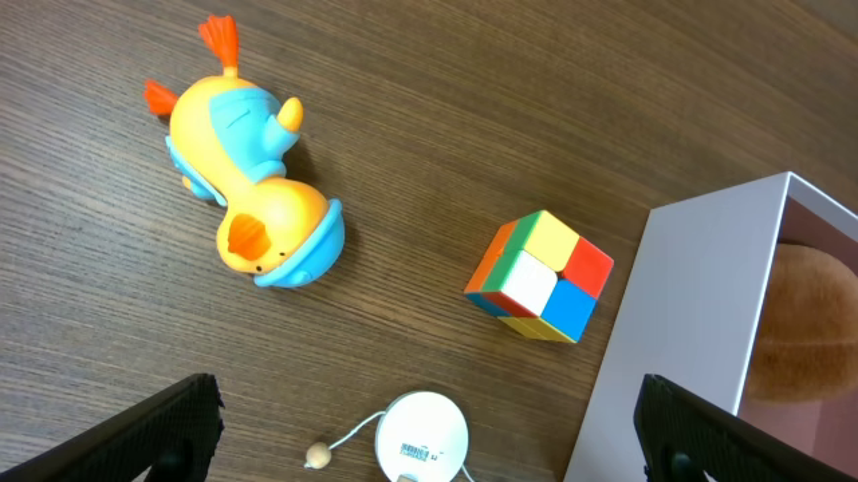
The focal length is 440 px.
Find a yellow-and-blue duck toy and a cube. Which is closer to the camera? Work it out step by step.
Yellow-and-blue duck toy: pixel (233, 129), depth ≈ 18.5 cm
Cube: pixel (538, 281), depth ≈ 21.5 cm
Comparison: 18.5 < 21.5
Closer: yellow-and-blue duck toy
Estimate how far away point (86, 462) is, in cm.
6.0
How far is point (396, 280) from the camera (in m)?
0.246
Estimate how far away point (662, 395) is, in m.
0.085
